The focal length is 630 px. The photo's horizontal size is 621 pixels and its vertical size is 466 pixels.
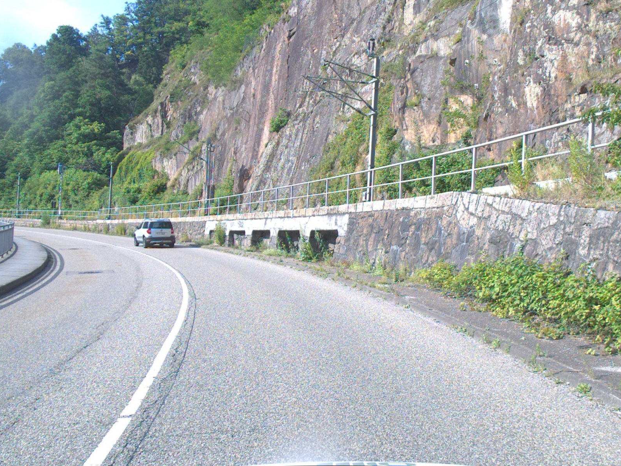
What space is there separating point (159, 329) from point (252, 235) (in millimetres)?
22430

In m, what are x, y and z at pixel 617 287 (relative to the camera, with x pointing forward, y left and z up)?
(7.70, -3.83, -0.65)

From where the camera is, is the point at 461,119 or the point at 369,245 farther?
the point at 461,119

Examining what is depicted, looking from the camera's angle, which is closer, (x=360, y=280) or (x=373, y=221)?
(x=360, y=280)

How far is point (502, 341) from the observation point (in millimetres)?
8072

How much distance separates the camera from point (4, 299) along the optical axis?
14.8 meters

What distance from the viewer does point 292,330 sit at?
9728 mm

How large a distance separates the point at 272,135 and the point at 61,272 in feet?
121

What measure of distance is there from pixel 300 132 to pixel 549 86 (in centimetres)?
3012

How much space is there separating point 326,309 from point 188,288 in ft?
17.7

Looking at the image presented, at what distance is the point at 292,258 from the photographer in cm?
2703

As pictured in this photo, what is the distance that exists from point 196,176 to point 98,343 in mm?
63928

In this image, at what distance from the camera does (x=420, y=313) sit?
11332mm

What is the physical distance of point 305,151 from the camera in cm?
4860

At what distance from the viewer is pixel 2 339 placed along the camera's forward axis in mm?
9669

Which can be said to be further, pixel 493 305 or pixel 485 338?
pixel 493 305

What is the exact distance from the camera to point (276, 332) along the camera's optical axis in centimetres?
958

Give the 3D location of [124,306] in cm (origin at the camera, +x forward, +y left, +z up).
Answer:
(1312, 385, -145)

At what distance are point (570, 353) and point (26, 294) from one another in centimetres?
1332

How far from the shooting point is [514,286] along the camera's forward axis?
10.3 meters

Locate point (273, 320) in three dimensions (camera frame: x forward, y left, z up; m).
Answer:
(10.68, 0.62, -1.42)

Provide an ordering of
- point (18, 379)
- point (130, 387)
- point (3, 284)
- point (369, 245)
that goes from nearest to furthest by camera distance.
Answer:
1. point (130, 387)
2. point (18, 379)
3. point (3, 284)
4. point (369, 245)

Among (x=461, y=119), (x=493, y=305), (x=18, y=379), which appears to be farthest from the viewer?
(x=461, y=119)
